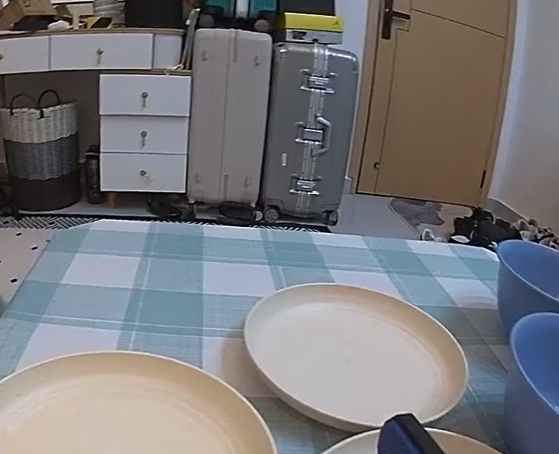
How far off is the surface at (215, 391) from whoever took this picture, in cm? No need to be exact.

36 centimetres

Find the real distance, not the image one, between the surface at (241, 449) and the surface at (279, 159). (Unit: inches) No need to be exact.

79 inches

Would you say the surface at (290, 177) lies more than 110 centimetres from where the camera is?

yes

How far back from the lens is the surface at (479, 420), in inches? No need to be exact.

16 inches

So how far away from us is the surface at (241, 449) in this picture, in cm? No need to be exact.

33 centimetres

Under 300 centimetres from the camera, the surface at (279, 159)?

yes

